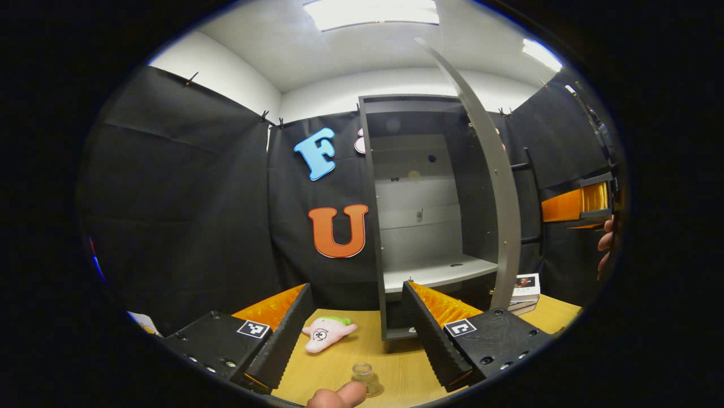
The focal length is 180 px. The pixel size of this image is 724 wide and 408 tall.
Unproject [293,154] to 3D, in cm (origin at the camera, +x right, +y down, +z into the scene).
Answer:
(-40.0, -35.3, 99.0)

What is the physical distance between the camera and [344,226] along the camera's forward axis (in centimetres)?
86.9

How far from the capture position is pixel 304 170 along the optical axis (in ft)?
3.167

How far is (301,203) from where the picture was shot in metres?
0.921

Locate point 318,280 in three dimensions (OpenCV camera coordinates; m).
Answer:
(-0.211, 0.427, 0.838)

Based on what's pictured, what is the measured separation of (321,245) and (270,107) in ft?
5.493

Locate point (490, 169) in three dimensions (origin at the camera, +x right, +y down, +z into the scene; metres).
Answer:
(0.360, -0.117, 0.397)

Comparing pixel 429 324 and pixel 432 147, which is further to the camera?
pixel 432 147

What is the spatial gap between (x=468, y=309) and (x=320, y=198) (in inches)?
35.02

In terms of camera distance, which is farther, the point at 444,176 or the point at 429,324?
the point at 444,176

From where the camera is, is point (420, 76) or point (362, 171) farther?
point (420, 76)

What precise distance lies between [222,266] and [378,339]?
0.738 meters

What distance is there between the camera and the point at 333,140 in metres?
0.989

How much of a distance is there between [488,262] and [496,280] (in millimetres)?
79

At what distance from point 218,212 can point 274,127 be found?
0.756 meters

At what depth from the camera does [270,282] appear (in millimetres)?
793

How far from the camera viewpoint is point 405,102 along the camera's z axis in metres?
0.477

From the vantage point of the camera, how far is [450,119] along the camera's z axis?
1.698 ft

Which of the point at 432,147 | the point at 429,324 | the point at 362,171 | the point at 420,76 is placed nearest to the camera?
the point at 429,324

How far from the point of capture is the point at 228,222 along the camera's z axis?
0.668 metres

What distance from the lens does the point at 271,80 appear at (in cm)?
143.8

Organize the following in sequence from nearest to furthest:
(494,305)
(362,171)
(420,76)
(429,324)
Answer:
(429,324), (494,305), (362,171), (420,76)

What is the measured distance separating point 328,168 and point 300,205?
0.274 m
